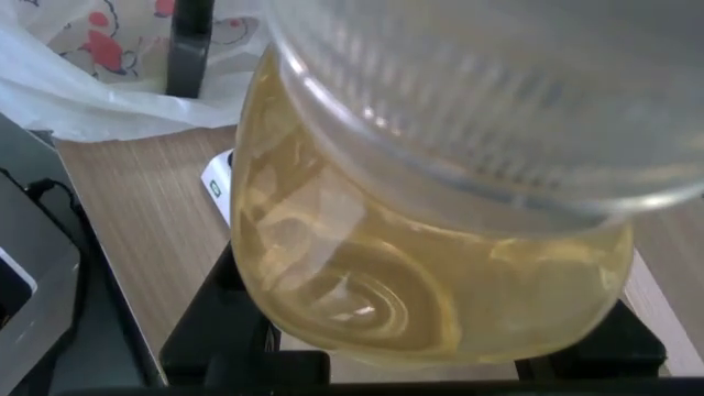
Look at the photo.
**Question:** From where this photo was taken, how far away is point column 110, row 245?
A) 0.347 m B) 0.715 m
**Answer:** A

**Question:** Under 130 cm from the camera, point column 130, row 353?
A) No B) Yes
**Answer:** B

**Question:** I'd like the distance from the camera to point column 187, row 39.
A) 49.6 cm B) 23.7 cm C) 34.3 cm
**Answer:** C

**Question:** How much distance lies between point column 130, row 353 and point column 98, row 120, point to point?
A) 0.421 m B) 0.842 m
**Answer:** B

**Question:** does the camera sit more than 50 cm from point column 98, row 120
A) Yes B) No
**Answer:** B

